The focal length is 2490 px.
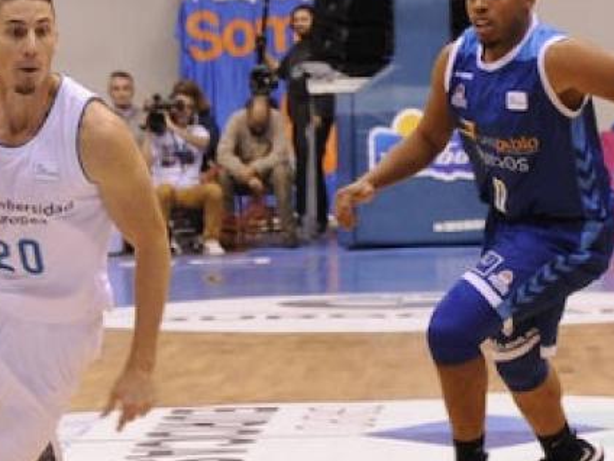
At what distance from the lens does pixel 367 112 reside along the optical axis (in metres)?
20.8

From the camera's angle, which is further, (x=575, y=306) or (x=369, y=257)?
(x=369, y=257)

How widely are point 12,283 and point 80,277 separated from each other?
0.58 feet

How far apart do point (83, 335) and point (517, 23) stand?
1947mm

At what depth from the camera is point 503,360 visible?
26.0 ft

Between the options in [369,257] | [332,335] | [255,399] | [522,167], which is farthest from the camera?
[369,257]

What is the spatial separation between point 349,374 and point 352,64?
1112cm

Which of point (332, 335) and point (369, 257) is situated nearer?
point (332, 335)

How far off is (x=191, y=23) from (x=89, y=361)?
1988cm

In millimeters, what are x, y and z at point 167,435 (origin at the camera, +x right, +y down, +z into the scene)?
(-581, 853, 10426)

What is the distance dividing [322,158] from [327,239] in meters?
0.87

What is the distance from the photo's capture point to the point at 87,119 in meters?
6.45

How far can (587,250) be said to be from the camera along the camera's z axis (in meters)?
7.90

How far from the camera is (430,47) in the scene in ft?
69.0

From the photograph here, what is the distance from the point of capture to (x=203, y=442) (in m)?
10.1

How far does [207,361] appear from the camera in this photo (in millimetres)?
13212

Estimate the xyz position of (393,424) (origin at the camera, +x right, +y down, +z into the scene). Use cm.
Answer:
(36, 81, 1047)

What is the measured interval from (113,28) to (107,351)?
14.1m

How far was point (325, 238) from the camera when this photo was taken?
75.4 feet

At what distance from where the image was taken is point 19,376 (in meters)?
6.59

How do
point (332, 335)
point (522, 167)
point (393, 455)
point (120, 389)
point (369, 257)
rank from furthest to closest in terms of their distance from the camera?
point (369, 257) > point (332, 335) > point (393, 455) > point (522, 167) > point (120, 389)

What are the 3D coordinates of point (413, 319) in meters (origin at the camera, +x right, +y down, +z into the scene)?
(0.64, 0.53, 14.95)

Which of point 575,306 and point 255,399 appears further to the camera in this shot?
point 575,306
